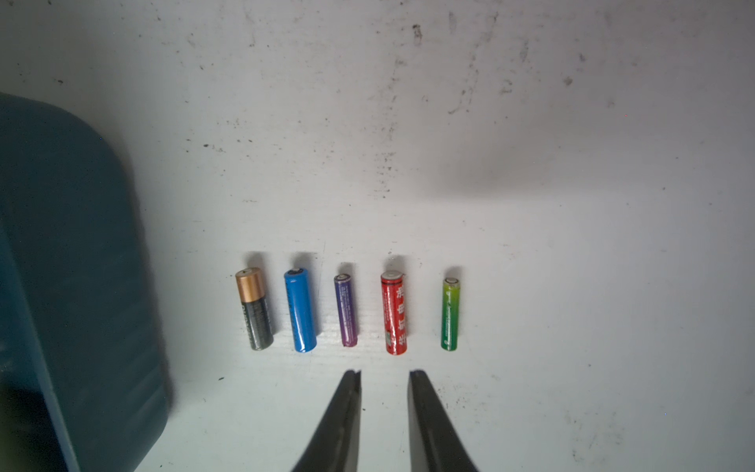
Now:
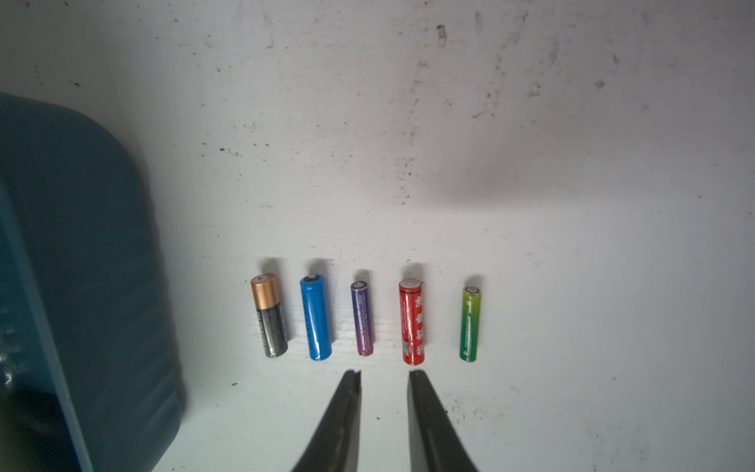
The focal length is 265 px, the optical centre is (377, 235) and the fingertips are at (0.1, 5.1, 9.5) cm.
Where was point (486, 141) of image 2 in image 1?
[462, 136]
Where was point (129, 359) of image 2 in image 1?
[114, 353]
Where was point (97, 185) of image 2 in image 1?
[80, 180]
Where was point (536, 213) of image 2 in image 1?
[511, 206]
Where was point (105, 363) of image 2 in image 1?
[89, 356]
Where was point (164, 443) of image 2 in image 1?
[150, 438]
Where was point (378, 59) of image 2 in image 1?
[357, 57]
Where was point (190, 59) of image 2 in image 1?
[173, 57]
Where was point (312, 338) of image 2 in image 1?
[296, 330]
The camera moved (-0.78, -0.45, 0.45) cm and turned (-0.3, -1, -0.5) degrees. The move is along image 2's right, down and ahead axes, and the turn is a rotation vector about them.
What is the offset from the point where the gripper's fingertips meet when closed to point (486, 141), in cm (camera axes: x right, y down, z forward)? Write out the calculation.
In image 1: (462, 136)
Lens distortion: small
With the camera's turn undone = (462, 136) rotated by (0.3, 1, 0.5) degrees = (468, 135)
Parallax in x = 468 - 486 = -18 px
Pixels from centre = 468 - 377 = 91 px
Depth = (focal length * move right - pixels from centre * move ahead) / parallax = (265 * (-0.78) - 91 * 0.45) / (-18) = (-206.7 - 40.95) / (-18) = -247.65 / (-18) = 13.8 cm
Right of the camera: about 5.7 cm
Down from the camera: about -4.6 cm
Offset = (right, down, depth) - fingertips = (5.7, -4.6, 13.8) - (0.1, 5.1, 9.5) = (5.6, -9.7, 4.3) cm
Between the fingers? no
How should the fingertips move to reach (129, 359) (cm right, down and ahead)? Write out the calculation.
In image 1: (114, 353)
Lens distortion: small
With the camera's turn undone = (114, 353) rotated by (0.3, 1, 0.5) degrees = (123, 347)
Parallax in y = 347 - 359 = -12 px
Pixels from centre = 347 - 235 = 112 px
Depth = (focal length * move down - pixels from centre * move ahead) / parallax = (265 * (-0.45) - 112 * 0.45) / (-12) = (-119.25 - 50.4) / (-12) = -169.65 / (-12) = 14.1 cm
Right of the camera: about -13.2 cm
Down from the camera: about 6.2 cm
Offset = (right, down, depth) - fingertips = (-13.2, 6.2, 14.1) - (0.1, 5.1, 9.5) = (-13.3, 1.1, 4.6) cm
Between the fingers? no
